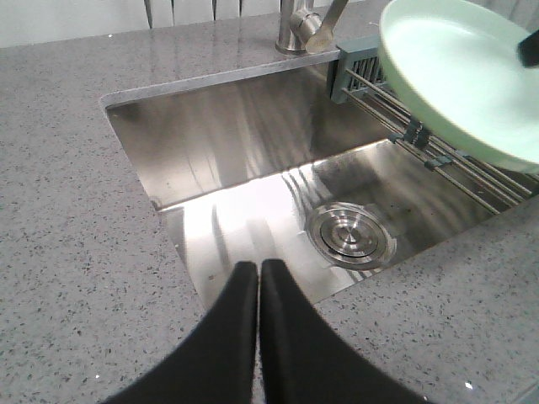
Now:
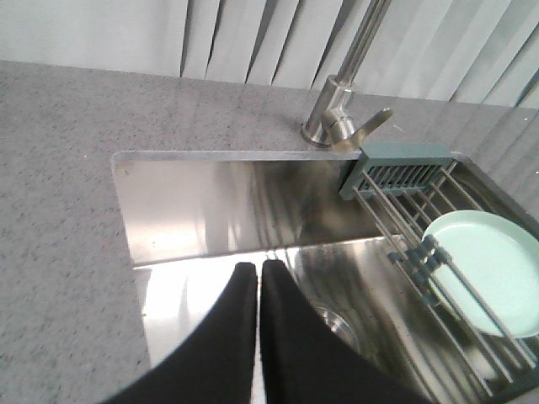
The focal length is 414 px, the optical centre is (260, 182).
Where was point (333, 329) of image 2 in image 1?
[354, 226]
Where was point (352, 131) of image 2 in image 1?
[319, 25]
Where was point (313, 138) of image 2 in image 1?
[289, 48]
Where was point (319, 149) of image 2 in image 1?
[297, 56]
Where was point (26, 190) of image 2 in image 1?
[27, 137]
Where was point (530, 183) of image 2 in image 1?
hidden
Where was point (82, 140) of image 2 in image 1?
[69, 94]
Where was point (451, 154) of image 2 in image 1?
hidden
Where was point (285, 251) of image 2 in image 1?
[299, 169]
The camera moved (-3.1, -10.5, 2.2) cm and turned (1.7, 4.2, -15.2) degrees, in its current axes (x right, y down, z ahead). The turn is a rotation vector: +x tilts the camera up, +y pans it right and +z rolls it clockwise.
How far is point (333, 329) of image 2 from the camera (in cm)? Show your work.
Match in image 1: (354, 226)
Lens distortion: small
Corrected for the turn = (354, 226) rotated by (-1.7, -4.2, 15.2) degrees = (307, 257)
Disparity in y = 257 − 329 = -72 px
Pixels from centre = 257 − 182 = 75 px
Depth = (focal length × move down − pixels from centre × move ahead) / disparity = (414 × (-10.5) − 75 × 2.2) / (-72) = (-4347 − 165) / (-72) = -4512 / (-72) = 62.7 cm
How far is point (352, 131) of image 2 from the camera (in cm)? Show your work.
Match in image 1: (319, 25)
Lens distortion: small
Corrected for the turn = (319, 25) rotated by (-1.7, -4.2, 15.2) degrees = (325, 57)
Disparity in y = 57 − 131 = -74 px
Pixels from centre = 57 − 182 = -125 px
Depth = (focal length × move down − pixels from centre × move ahead) / disparity = (414 × (-10.5) − (-125) × 2.2) / (-74) = (-4347 − (-275)) / (-74) = -4072 / (-74) = 55.0 cm
